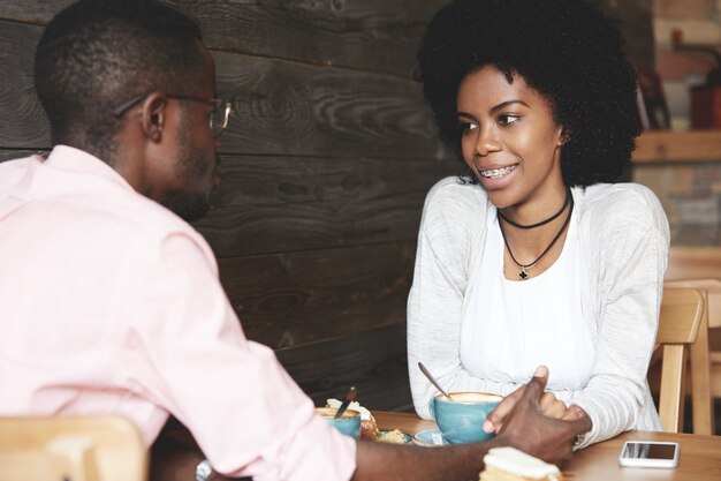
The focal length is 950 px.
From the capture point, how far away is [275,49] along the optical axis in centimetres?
239

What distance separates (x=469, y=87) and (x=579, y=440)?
814 mm

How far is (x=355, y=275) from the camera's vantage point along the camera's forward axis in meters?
2.74

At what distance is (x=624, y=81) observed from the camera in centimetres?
205

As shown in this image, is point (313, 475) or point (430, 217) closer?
point (313, 475)

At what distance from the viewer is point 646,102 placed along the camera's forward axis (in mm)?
4621

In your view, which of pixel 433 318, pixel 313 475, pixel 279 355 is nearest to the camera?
pixel 313 475

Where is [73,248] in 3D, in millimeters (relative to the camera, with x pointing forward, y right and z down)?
(1001, -301, 8)

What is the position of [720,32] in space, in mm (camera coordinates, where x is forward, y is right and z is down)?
(4953, 1868, -1076)

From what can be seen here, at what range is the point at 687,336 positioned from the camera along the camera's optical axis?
6.22 ft

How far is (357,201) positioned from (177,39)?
1582 millimetres

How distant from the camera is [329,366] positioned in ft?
8.66

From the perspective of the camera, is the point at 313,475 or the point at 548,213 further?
the point at 548,213

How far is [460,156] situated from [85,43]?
1248 millimetres

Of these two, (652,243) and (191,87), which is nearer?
(191,87)

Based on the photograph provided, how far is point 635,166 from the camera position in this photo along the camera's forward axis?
191 inches

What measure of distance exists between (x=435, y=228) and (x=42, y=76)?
1046 mm

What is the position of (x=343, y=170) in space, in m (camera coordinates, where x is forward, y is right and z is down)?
(2.67, -0.05, -0.20)

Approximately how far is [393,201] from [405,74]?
0.40 metres

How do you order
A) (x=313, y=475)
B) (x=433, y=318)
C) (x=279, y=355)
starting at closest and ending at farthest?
(x=313, y=475) → (x=433, y=318) → (x=279, y=355)

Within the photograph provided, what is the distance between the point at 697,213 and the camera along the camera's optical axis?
4.98 metres

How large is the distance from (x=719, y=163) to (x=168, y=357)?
450 cm

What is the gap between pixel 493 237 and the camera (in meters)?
2.03
